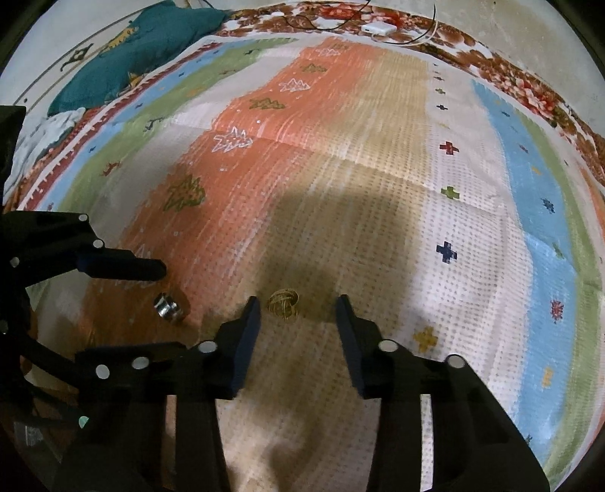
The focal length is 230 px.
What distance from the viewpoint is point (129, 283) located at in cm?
12.8

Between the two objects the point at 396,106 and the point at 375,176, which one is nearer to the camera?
the point at 375,176

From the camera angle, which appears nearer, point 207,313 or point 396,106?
point 207,313

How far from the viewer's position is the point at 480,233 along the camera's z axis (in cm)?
13.3

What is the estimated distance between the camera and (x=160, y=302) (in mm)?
110

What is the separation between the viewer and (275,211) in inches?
5.89

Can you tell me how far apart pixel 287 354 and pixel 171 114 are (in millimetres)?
298

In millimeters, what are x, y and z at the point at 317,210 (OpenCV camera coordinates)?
(11, -24, 149)

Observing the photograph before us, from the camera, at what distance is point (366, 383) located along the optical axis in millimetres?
61

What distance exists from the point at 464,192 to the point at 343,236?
11.4 centimetres

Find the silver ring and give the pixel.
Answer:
[168,304]

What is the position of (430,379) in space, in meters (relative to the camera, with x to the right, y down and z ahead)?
(0.041, 0.042, 0.057)

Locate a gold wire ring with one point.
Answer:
(283, 302)

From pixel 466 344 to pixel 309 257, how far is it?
0.11 m

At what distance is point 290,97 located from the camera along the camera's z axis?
222 mm

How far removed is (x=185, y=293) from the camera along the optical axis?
126 millimetres

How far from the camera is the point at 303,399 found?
0.10 meters

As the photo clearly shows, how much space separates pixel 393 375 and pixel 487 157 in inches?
9.60

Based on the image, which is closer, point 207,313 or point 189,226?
point 207,313

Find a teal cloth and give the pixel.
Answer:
[132, 49]
